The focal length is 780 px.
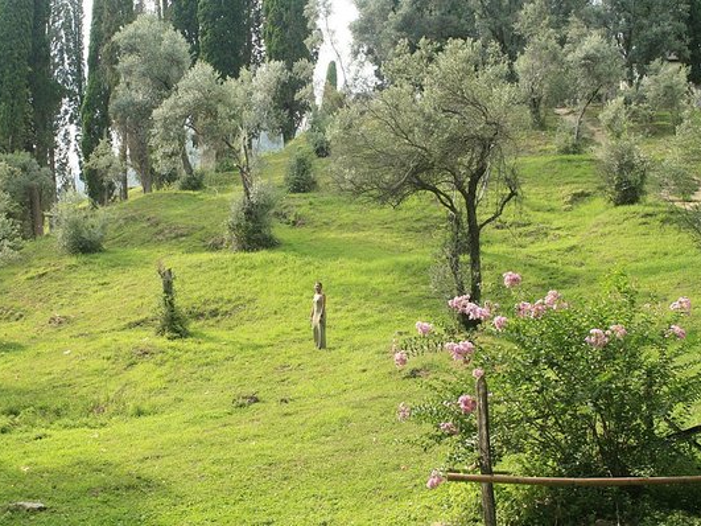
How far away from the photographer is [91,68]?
48619mm

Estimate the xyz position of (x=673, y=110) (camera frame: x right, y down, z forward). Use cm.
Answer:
(1944, -916, 4674)

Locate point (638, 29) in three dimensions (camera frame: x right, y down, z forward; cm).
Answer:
(2007, -1625, 5421)

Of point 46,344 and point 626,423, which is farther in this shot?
point 46,344

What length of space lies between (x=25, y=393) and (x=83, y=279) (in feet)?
39.7

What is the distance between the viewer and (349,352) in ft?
68.1

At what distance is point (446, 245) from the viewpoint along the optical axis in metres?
22.5

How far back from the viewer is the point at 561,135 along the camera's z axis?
141 feet

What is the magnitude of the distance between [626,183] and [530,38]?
1928cm

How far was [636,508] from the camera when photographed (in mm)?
8537

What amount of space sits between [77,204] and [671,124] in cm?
3440

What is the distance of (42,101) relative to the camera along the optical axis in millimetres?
50883

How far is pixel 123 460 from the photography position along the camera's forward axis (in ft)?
46.0

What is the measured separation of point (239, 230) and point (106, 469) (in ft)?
62.7

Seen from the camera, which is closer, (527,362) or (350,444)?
(527,362)

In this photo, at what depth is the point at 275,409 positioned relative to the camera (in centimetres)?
1690

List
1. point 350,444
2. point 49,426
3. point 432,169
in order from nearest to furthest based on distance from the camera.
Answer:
point 350,444 < point 49,426 < point 432,169

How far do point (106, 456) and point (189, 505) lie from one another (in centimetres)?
343

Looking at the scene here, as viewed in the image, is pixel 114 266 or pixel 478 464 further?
pixel 114 266

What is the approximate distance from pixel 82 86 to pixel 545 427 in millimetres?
55501

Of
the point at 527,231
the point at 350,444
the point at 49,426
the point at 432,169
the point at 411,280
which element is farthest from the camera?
the point at 527,231

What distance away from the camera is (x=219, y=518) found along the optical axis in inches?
431

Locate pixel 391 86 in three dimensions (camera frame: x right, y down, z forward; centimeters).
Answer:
(125, -539, 2374)
